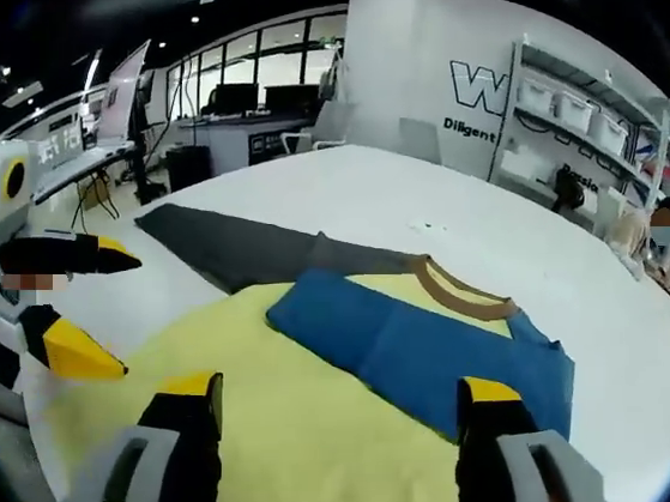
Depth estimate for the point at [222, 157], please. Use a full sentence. From the viewpoint of this photo, the point at [222, 157] is 80.2 inches away.
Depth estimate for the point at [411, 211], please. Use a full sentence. From the viewpoint of this photo, the point at [411, 211] is 17.3 inches away.
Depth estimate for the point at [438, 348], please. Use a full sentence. From the viewpoint of this photo, the point at [438, 348] is 7.3 inches away.
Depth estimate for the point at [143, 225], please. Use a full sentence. From the viewpoint of this photo, the point at [143, 225] is 13.1 inches away.
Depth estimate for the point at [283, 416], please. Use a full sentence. From the viewpoint of this photo, the point at [283, 416] is 5.4 inches away.
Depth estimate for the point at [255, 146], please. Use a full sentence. From the viewpoint of this photo, the point at [255, 146] is 76.6 inches away.
